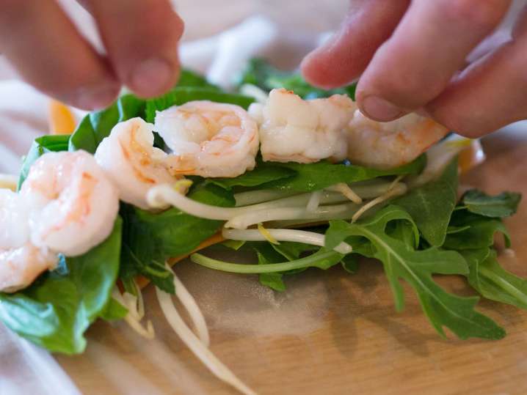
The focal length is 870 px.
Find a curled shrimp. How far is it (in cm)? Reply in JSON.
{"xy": [208, 138], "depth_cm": 31.5}
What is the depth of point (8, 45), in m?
0.224
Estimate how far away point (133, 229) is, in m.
0.300
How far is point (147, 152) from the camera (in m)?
0.302
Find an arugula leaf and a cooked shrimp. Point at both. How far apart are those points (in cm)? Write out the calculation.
Arugula leaf: at (420, 275), depth ≈ 30.2 cm
Cooked shrimp: at (69, 202), depth ≈ 27.5 cm
Gap in the image plane ≈ 11.8 cm
Depth gap = 30.2 - 27.5 = 2.7 cm
Straight-line distance = sqrt(gap in the image plane^2 + depth gap^2) = sqrt(11.8^2 + 2.7^2) = 12.1 cm
